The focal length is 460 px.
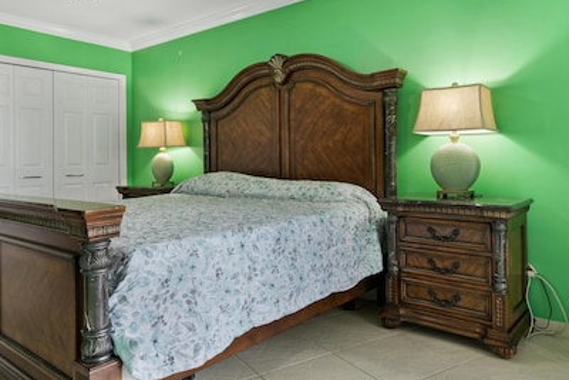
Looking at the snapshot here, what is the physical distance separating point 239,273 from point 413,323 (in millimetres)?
1382

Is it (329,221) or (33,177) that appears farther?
(33,177)

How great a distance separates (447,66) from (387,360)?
6.09 feet

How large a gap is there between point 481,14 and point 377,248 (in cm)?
158

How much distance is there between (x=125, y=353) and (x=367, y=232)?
1.67 m

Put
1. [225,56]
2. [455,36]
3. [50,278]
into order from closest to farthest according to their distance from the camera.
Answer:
1. [50,278]
2. [455,36]
3. [225,56]

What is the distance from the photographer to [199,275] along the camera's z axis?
1.72m

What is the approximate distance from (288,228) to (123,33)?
12.0ft

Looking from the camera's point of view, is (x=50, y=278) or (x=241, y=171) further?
(x=241, y=171)

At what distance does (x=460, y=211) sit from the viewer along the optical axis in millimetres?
2440

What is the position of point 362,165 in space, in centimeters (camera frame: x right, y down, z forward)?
(55, -18, 327)

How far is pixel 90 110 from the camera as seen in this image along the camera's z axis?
4.83m

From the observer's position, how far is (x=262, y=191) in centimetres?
323

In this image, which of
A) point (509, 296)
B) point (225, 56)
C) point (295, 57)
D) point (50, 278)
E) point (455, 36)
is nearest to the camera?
point (50, 278)

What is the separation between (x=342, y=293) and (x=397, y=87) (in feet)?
4.64

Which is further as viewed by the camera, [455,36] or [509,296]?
[455,36]

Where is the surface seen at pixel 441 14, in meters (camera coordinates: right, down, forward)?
(1.03, -1.15, 2.97)

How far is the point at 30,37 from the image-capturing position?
4.32m

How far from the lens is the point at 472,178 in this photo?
2.68 metres

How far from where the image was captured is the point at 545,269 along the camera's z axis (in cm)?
269

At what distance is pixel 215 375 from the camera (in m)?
2.20

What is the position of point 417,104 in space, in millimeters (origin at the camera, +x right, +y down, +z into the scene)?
(899, -581, 3091)

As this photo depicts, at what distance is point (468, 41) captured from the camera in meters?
2.87
